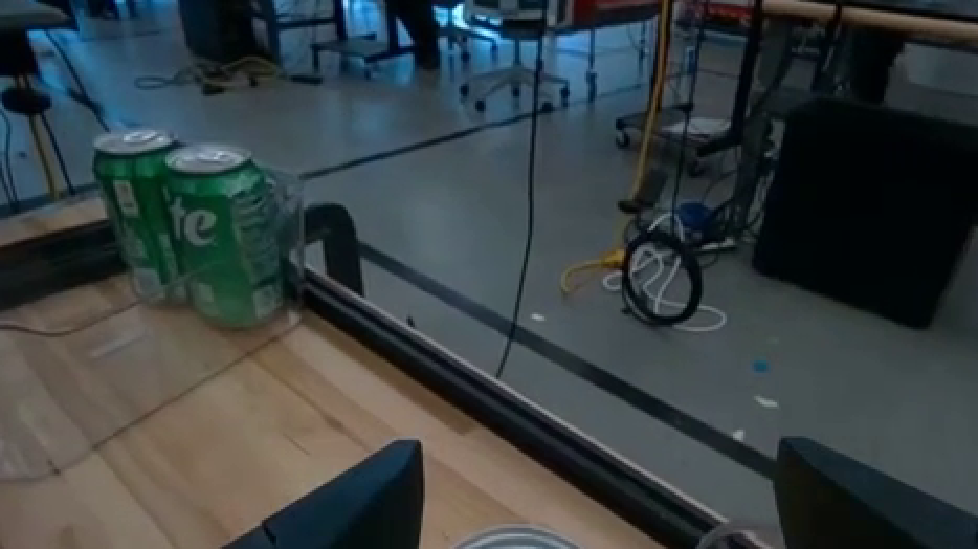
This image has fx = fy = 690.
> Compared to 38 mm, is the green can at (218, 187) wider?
Yes.
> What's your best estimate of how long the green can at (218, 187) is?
129 mm.
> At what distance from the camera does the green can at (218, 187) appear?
450 mm.
